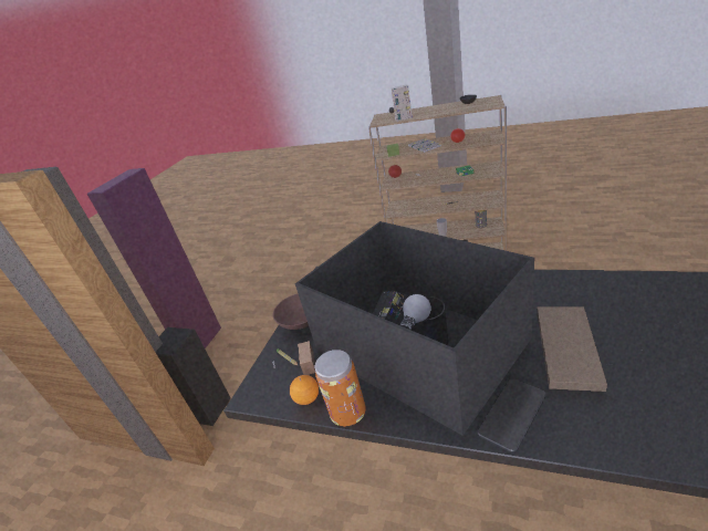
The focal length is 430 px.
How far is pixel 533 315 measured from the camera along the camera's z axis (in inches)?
40.61

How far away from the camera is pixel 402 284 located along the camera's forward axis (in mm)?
1179

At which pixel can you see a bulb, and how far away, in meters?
(415,310), 0.899 meters

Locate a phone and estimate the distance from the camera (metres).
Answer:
[511, 415], 0.815 metres

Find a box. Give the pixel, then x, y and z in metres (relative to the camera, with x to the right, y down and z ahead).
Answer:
[570,350], at (0.450, 0.176, 0.898)

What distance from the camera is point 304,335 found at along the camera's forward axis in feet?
3.720

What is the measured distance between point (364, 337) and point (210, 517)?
138.0 centimetres

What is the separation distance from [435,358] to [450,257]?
1.083 feet

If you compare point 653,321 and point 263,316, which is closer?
point 653,321

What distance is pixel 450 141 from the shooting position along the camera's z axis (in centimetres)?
254.0

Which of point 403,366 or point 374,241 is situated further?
point 374,241

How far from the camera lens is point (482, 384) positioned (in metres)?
0.819

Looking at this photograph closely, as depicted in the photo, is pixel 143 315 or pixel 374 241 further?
pixel 143 315

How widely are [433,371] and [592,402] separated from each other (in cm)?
32.3

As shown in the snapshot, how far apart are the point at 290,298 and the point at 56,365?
49.37 inches

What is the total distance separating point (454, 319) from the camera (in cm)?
107.1

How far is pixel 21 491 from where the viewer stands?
2.030 m

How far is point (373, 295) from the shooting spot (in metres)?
1.160

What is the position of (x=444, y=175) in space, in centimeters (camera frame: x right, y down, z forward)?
(55.0, -55.0, 263.1)

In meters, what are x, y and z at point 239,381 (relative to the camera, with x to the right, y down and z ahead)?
(-0.625, 0.631, 2.355)
